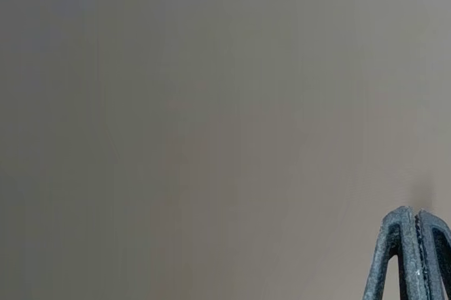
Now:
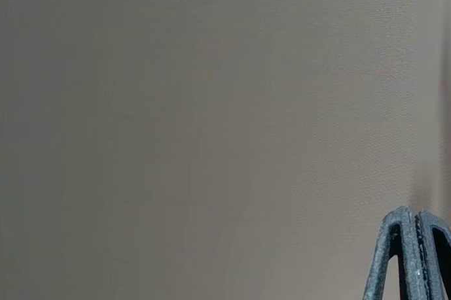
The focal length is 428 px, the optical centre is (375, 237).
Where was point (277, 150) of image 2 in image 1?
[265, 183]
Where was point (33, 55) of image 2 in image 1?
out of view
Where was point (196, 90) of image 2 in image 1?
[168, 137]
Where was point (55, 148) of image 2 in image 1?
[31, 206]
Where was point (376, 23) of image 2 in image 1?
[358, 49]
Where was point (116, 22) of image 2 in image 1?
[67, 80]
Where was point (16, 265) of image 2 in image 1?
out of view
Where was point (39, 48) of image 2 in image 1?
out of view
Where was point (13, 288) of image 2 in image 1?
out of view
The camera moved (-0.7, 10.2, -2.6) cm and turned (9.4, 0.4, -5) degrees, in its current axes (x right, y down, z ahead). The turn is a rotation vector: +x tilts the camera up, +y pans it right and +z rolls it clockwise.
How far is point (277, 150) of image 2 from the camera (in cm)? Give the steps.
In image 1: (265, 183)
Lens distortion: small
Corrected for the turn = (265, 183) rotated by (-9.4, -0.4, 5) degrees = (265, 244)
Shift in y = 244 - 150 = 94 px
Pixels from centre = 244 - 237 = 7 px
Depth = (focal length * move down - pixels from centre * move ahead) / shift = (428 * 10.2 - 7 * (-2.6)) / 94 = (4365.6 - (-18.2)) / 94 = 4383.8 / 94 = 46.6 cm
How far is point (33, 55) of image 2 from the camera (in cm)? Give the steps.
In image 1: out of view, so can't triangulate
Estimated depth ~ 38.7 cm
